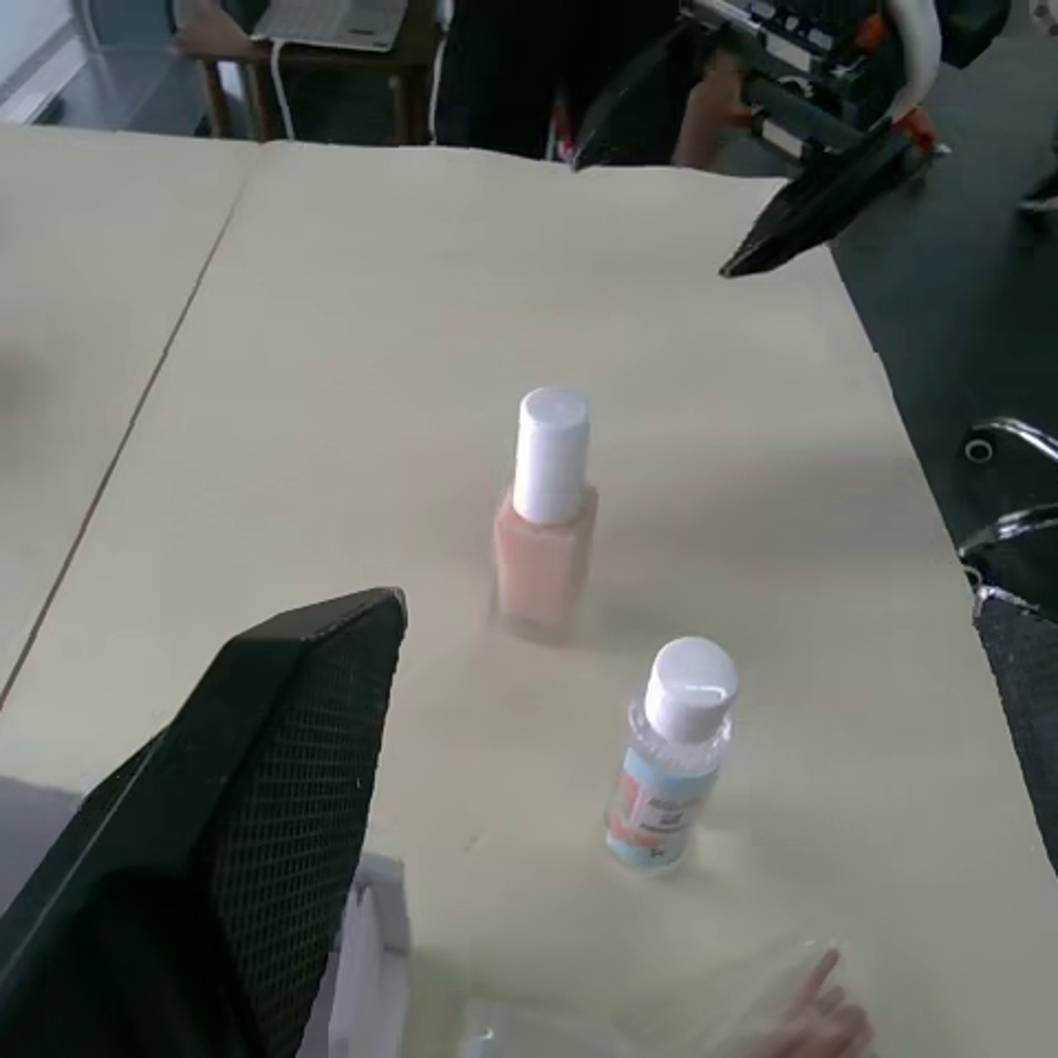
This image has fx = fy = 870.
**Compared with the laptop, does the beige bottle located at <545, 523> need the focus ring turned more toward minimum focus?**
Yes.

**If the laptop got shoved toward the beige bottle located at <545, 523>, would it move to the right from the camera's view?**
Yes.

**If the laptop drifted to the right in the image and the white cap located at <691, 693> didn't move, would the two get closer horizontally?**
Yes.

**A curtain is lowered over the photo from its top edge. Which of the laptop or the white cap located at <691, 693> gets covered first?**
The laptop.

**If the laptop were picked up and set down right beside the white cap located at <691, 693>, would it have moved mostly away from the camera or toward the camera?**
Toward the camera.

